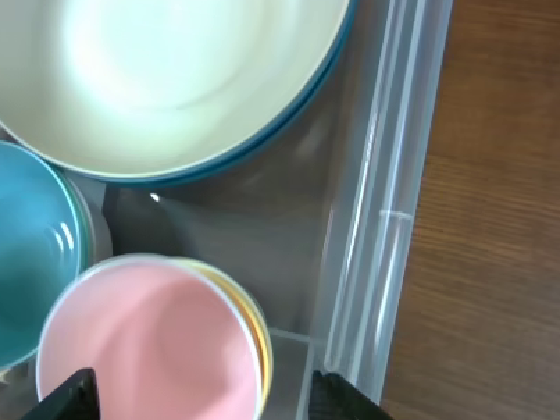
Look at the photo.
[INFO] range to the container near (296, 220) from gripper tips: 18 cm
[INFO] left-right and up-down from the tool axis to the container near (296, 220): right 5 cm, down 4 cm
